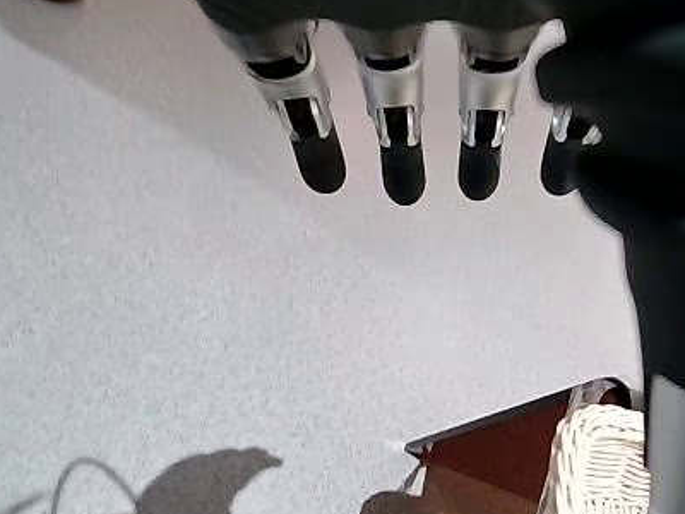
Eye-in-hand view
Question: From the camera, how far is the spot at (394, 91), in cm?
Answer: It's roughly 16.0 centimeters from the lens.

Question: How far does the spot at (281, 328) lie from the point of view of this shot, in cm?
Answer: 65.2 centimeters.

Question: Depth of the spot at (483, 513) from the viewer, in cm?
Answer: Approximately 60.5 centimeters.

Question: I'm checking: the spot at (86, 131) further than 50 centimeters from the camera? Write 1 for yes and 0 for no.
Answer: 1

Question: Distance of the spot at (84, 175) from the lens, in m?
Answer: The depth is 0.676 meters.

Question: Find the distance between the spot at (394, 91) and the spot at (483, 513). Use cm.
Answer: 59.3 centimeters

